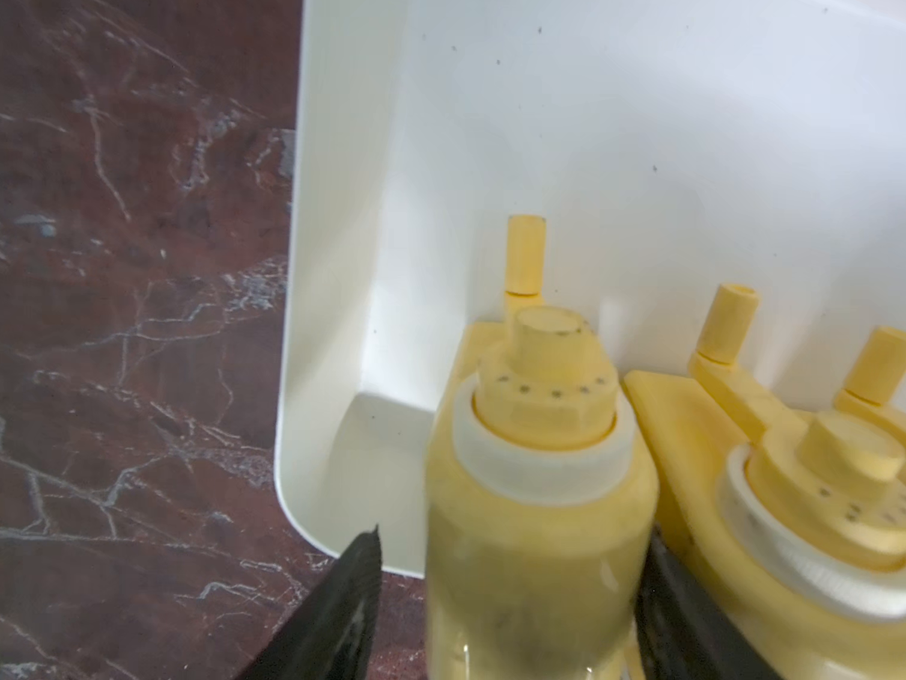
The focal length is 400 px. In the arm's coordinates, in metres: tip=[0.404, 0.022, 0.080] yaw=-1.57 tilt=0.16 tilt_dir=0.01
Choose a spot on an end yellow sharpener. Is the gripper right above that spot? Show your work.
End yellow sharpener: pixel (539, 520)
Going straight down, the gripper lands at: (503, 547)
Offset right in the picture ≈ 0.005 m
Offset up in the picture ≈ 0.028 m
Picture right, in the arm's axes = (cos(yaw), sin(yaw)) = (cos(-1.57), sin(-1.57)) = (0.001, -1.000)
Picture up, in the arm's axes = (-sin(yaw), cos(yaw)) = (1.000, 0.001)
Move = offset right * picture right + offset up * picture up = 0.005 * (0.001, -1.000) + 0.028 * (1.000, 0.001) = (0.028, -0.005) m
Goal = tip + move = (0.404, 0.022) + (0.028, -0.005) = (0.432, 0.017) m
Distance to move = sqrt(0.028^2 + (-0.005)^2) = 0.028 m
Lined up (within 0.02 m)? 0.028 >= 0.02, so no
